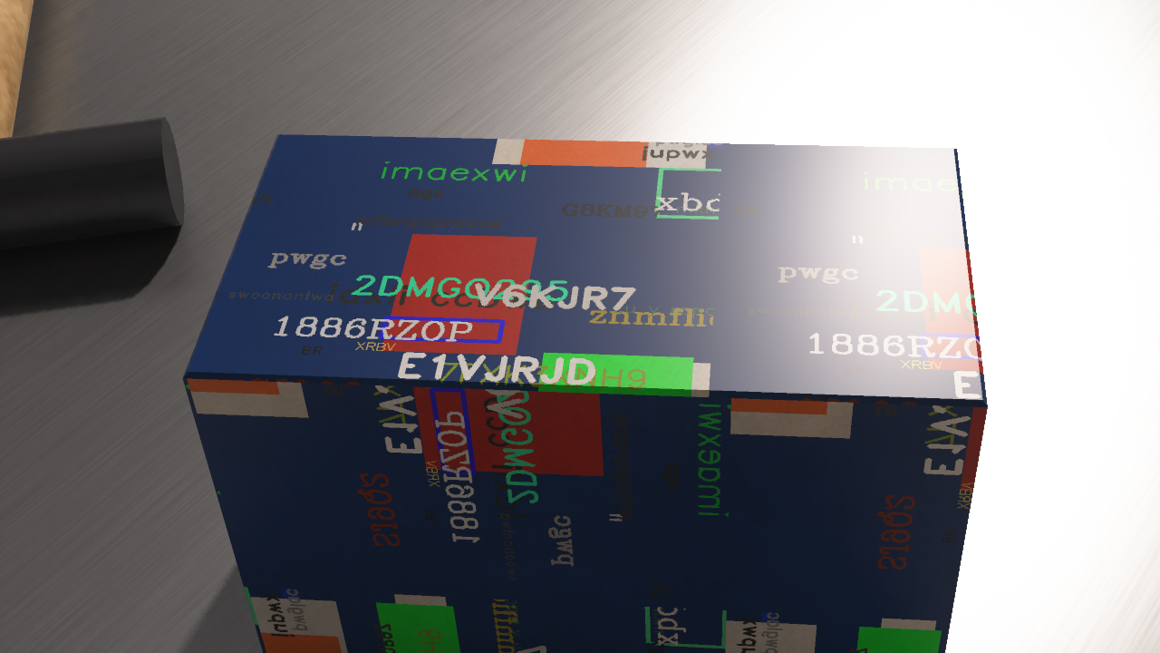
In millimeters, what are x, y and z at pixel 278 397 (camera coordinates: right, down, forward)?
(-49, 11, 265)

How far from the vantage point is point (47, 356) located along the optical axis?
38.0cm

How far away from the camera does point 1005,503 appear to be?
0.334m

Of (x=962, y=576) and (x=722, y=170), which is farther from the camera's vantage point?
(x=962, y=576)

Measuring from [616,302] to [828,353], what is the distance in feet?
0.119

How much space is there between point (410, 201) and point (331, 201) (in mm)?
14

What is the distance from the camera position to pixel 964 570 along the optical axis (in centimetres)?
32.2

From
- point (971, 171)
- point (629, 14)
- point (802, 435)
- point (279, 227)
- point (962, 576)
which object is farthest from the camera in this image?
point (629, 14)

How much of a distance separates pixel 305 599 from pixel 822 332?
0.355 ft

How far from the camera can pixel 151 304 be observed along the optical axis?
1.285 feet

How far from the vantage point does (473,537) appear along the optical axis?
0.285 m

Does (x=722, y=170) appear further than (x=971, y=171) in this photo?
No

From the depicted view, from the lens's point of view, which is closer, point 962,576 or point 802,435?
point 802,435

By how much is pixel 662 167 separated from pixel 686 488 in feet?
0.204

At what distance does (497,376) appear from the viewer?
0.854 feet

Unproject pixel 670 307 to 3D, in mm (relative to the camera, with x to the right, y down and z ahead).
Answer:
(15, -3, 270)

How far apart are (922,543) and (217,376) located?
119 mm

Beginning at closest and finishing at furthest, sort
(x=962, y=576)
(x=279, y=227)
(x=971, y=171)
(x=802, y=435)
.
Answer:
1. (x=802, y=435)
2. (x=279, y=227)
3. (x=962, y=576)
4. (x=971, y=171)

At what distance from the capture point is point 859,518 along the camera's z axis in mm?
272

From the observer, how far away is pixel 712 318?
0.268 m

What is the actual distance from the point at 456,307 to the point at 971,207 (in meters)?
0.178

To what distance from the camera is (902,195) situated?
0.949 ft

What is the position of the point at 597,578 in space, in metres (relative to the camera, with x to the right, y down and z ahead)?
(0.003, 0.044, 0.289)
